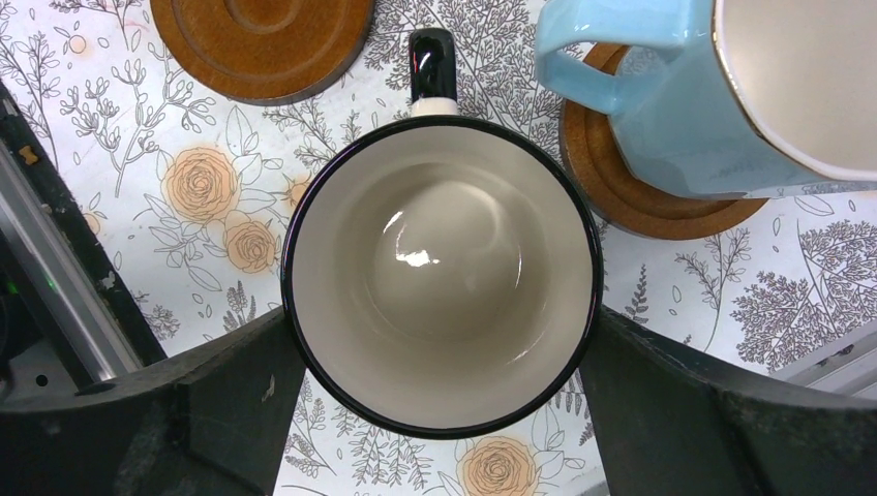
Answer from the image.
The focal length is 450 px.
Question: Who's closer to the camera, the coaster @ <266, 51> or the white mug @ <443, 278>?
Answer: Looks like the white mug.

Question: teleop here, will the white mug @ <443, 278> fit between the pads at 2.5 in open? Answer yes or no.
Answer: no

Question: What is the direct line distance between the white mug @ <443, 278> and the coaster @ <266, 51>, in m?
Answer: Best guess: 0.156 m.

